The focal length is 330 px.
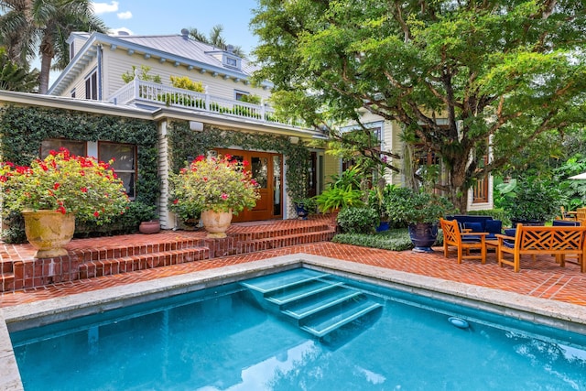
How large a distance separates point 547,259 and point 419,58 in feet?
15.5

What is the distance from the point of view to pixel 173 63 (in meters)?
14.4

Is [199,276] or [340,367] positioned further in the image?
[199,276]

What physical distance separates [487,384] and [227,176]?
560 cm

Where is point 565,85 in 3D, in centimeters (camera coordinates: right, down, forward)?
(505, -204, 608)

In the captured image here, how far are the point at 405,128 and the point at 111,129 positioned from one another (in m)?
7.67

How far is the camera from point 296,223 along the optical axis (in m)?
9.88

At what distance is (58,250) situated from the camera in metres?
5.17

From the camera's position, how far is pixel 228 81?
16359 mm

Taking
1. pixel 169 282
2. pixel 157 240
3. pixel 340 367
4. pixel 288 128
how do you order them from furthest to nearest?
pixel 288 128 → pixel 157 240 → pixel 169 282 → pixel 340 367

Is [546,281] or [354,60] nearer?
[546,281]

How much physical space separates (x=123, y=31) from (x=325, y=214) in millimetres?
13021

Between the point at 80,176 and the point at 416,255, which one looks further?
the point at 416,255

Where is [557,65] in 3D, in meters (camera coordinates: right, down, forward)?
(4.36, -2.14, 5.41)

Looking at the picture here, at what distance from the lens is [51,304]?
389 cm

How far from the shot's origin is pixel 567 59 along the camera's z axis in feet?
19.4

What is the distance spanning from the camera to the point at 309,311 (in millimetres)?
4316

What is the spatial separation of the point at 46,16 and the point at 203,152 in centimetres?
1749

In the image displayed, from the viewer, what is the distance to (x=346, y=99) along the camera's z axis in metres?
9.00

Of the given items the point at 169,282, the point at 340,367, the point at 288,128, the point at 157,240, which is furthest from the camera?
the point at 288,128

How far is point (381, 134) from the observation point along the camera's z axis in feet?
41.5

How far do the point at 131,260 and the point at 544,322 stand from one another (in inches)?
238

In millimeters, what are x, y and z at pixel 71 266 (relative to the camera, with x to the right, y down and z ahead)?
(-3486, 1112, 5168)
